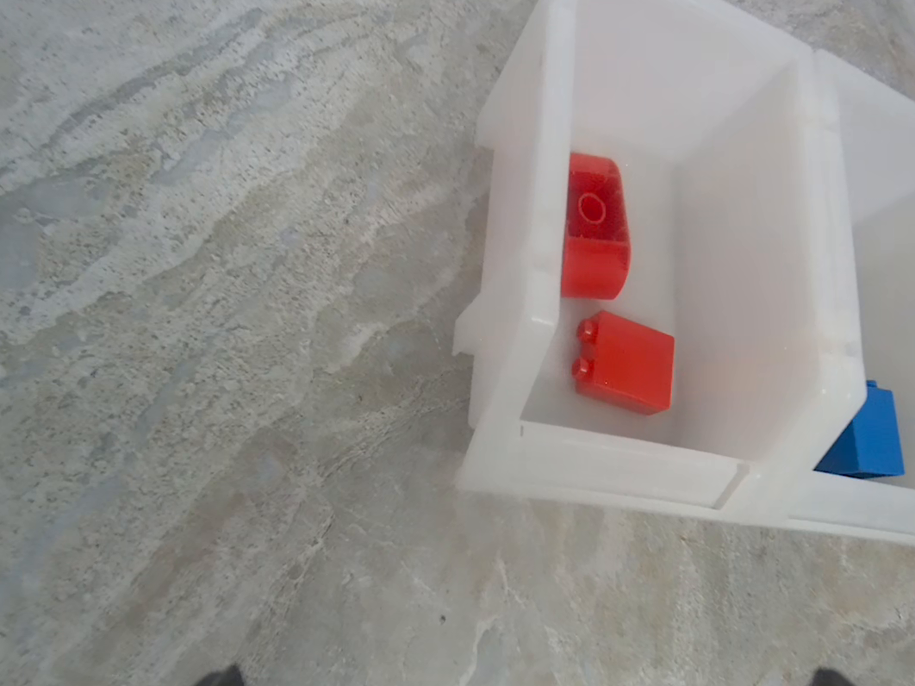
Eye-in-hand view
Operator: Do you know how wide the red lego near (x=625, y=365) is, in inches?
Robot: Somewhere near 1.6 inches.
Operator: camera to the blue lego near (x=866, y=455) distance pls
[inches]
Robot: It's about 10.4 inches away.
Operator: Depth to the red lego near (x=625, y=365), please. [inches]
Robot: It's roughly 9.6 inches from the lens.
